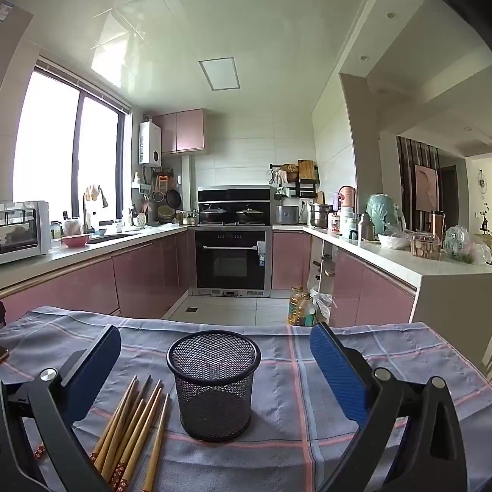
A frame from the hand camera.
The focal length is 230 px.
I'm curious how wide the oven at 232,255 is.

81 centimeters

